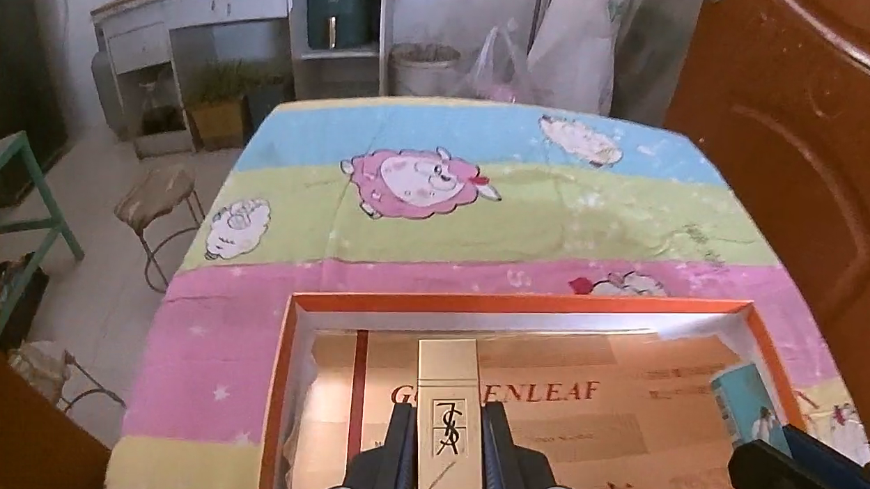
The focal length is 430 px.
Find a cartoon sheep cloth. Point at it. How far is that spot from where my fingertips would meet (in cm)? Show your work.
Where the fingertips would meet: at (450, 416), depth ≈ 13.1 cm
Cartoon sheep cloth: at (398, 184), depth ≈ 34.8 cm
Forward = object depth - fingertip depth = 34.8 - 13.1 = 21.7 cm
Right of the fingertips ≈ -4.4 cm
Down from the fingertips ≈ -13.6 cm
Straight-line distance = sqrt(forward^2 + right^2 + down^2) = sqrt(21.7^2 + (-4.4)^2 + (-13.6)^2) = 26.0 cm
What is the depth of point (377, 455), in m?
0.097
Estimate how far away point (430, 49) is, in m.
1.618
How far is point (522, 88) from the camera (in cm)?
112.7
